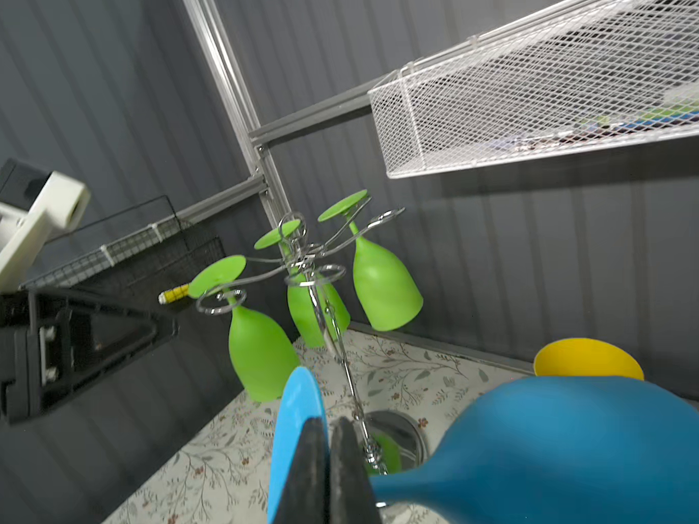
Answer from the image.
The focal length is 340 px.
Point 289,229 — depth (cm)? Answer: About 40.9 cm from the camera.
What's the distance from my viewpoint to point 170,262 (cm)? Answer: Maybe 65.8 cm.
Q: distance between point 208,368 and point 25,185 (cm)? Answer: Straight line: 60.7 cm.
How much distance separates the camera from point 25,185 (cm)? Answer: Depth: 20.8 cm.
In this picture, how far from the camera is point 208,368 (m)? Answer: The depth is 0.746 m.
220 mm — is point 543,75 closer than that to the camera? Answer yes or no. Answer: No.
